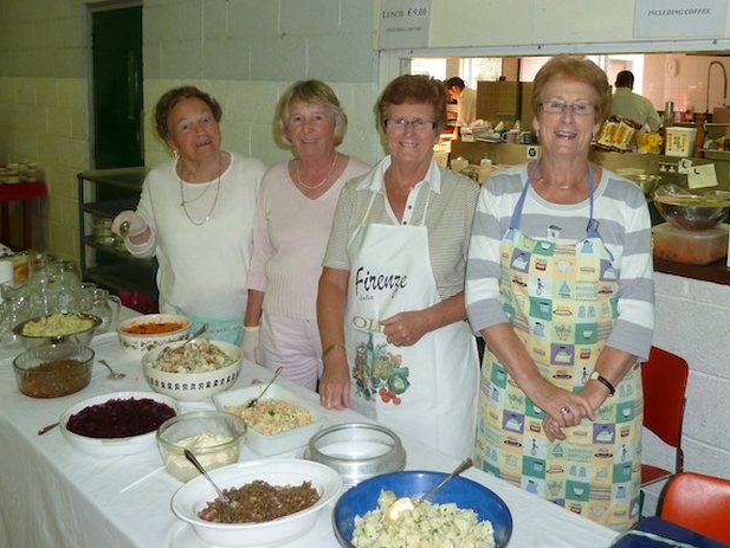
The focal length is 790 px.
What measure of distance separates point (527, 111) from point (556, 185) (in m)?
4.40

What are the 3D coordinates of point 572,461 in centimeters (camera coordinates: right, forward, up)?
(51, 195, -46)

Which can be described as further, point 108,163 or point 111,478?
point 108,163

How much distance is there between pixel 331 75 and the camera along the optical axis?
11.7 feet

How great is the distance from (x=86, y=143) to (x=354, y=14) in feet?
10.5

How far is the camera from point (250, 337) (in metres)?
2.71

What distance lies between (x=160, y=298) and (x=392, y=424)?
1.12m

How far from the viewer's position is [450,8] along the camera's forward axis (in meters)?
3.01

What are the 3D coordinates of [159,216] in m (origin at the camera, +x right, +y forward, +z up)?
(-0.73, 2.78, 0.20)

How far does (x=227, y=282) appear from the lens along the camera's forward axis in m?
2.71

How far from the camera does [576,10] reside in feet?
8.65

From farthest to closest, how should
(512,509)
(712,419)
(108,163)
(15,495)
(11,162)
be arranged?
(11,162) → (108,163) → (712,419) → (15,495) → (512,509)

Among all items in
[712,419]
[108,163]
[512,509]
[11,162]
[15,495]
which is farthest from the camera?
[11,162]

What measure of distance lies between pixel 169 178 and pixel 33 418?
112 cm

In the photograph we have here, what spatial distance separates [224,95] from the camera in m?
4.22

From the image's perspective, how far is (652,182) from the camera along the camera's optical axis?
3802 millimetres

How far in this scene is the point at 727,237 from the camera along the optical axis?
2.47 m

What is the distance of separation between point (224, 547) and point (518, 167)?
1191 mm

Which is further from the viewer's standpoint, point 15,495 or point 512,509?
point 15,495

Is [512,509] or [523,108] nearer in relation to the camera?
[512,509]

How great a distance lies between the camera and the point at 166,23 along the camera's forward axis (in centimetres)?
464

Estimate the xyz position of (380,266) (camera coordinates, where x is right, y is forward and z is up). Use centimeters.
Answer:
(4, 219, 2)

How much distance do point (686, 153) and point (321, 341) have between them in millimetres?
1849
